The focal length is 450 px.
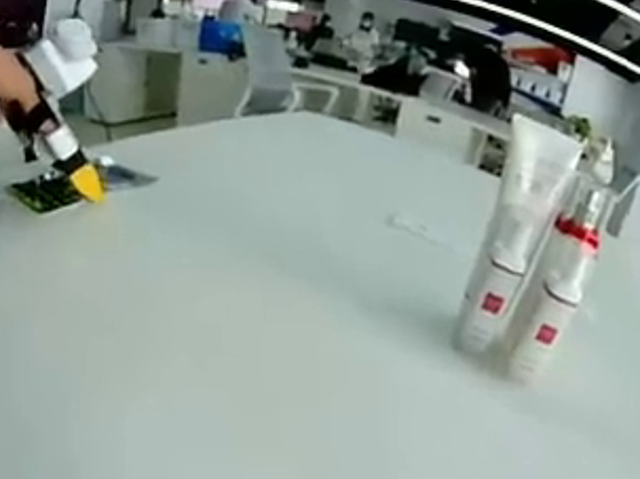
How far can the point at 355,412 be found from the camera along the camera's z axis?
0.850ft

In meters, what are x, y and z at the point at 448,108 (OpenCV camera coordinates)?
(0.800, -0.797, 2.555)

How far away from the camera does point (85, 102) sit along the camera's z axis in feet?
11.051

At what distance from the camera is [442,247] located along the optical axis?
53.1cm

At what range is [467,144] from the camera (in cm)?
230.9

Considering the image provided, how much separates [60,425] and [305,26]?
594.2cm

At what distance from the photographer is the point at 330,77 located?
2.564m

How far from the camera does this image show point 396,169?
0.815 meters

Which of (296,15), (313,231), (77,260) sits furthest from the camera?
(296,15)

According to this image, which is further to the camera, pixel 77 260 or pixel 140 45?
pixel 140 45

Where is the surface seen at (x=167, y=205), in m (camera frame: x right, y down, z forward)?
(-0.163, -0.039, 0.464)

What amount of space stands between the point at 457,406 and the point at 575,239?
0.494ft

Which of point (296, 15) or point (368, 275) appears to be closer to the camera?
point (368, 275)

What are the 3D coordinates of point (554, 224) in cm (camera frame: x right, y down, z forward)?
(18.3, -1.8, 31.3)

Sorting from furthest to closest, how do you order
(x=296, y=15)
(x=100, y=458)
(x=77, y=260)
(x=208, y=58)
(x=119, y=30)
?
(x=296, y=15) > (x=119, y=30) > (x=208, y=58) > (x=77, y=260) > (x=100, y=458)

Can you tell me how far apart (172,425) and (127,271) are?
0.162 metres

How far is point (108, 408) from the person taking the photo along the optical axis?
0.698 ft

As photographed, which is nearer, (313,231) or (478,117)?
(313,231)

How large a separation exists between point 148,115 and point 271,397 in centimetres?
378.1

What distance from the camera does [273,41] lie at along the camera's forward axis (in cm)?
232.8

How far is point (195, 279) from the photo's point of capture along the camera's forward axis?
346mm

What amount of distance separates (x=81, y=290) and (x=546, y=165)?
363 millimetres

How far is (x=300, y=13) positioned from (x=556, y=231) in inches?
230.15
